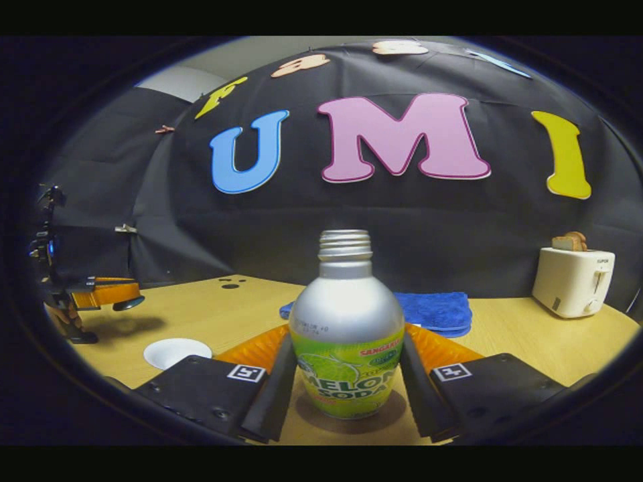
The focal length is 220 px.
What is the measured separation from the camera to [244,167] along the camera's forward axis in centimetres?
52.0

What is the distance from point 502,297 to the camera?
0.330m

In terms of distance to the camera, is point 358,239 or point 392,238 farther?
point 392,238

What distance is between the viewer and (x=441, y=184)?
14.05 inches

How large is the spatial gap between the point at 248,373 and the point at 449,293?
416mm

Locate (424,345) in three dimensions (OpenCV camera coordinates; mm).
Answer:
(53, 64, 91)

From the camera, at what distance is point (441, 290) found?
392 millimetres

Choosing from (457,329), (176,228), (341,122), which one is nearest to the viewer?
(457,329)

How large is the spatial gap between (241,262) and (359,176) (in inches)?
17.16

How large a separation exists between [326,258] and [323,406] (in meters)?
0.118

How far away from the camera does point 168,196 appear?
0.604 metres

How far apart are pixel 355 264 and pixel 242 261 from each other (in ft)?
1.900

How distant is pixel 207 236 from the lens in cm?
60.1

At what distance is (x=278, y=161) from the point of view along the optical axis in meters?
0.494

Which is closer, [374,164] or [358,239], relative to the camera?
[358,239]

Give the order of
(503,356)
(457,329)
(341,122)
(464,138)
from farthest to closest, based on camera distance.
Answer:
1. (341,122)
2. (464,138)
3. (457,329)
4. (503,356)

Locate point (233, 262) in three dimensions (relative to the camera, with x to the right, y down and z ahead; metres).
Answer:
(-0.277, 0.072, 0.625)

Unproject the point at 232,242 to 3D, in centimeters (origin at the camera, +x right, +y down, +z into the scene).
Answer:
(-26.4, 0.4, 59.0)

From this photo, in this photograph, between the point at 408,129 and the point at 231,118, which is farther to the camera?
the point at 231,118

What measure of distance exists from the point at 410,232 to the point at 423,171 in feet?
0.473

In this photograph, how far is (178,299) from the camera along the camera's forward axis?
1.421ft

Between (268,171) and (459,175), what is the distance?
0.439m

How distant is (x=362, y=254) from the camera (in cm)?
9.4
